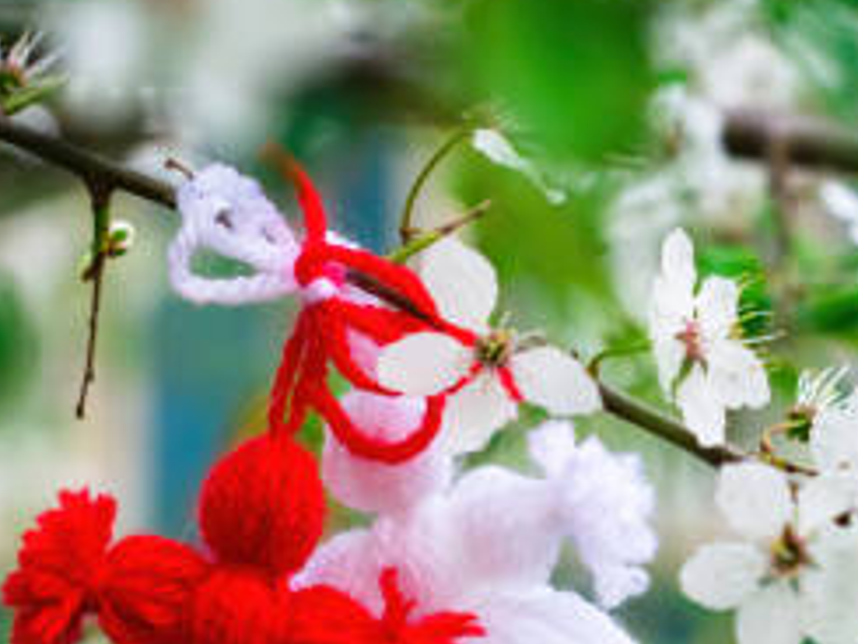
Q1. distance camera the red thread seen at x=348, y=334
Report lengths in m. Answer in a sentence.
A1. The distance between the lens and the red thread seen at x=348, y=334 is 0.224 m.

